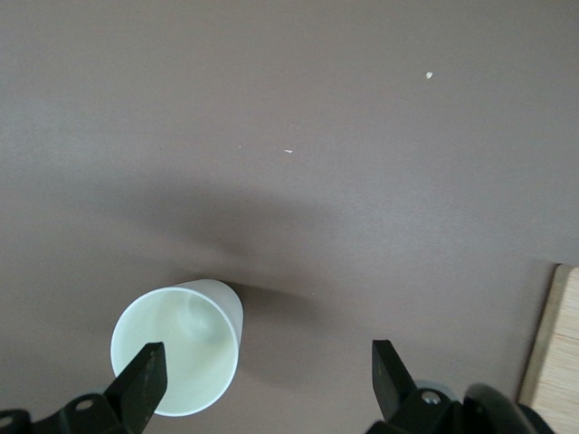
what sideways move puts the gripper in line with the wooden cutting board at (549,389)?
Right by 205 mm
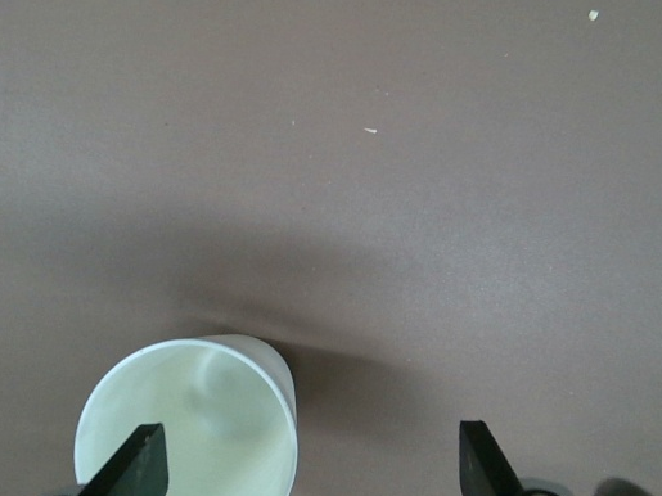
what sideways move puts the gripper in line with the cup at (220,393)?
Left by 50 mm
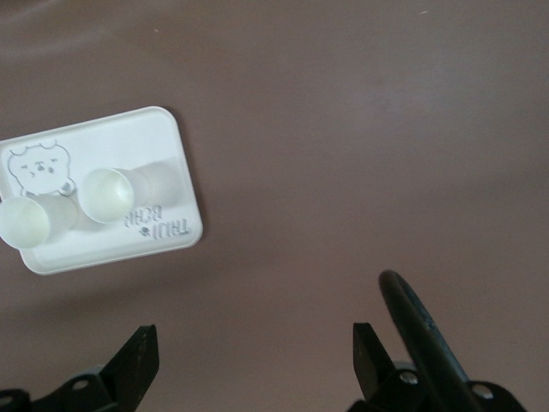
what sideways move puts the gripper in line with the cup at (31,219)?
Left by 328 mm
